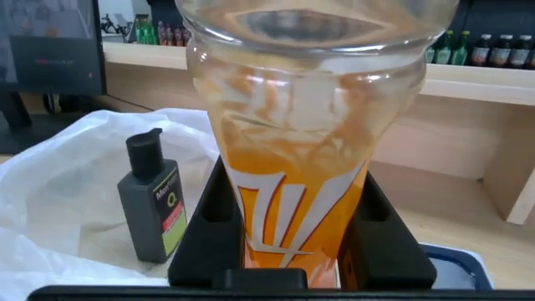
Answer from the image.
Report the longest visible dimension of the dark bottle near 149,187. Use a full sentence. The real-world length of the dark bottle near 149,187 comes to approximately 13.7 cm.
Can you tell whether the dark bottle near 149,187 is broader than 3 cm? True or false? True.
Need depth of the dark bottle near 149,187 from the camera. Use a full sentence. The camera's distance to the dark bottle near 149,187 comes out to 25.3 cm.
